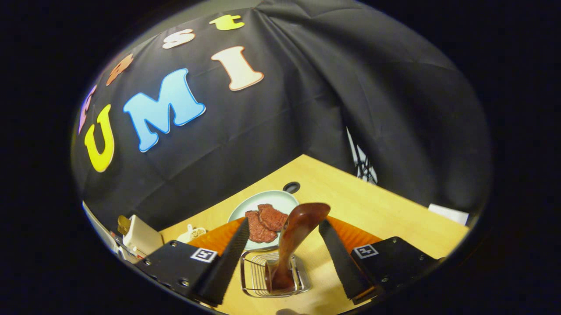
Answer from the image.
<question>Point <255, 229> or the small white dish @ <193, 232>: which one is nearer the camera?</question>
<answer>Point <255, 229></answer>
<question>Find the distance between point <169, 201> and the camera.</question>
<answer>45.2 cm</answer>
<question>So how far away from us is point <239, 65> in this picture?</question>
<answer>46.4 cm</answer>
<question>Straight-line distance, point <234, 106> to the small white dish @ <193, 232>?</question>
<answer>54.8 cm</answer>
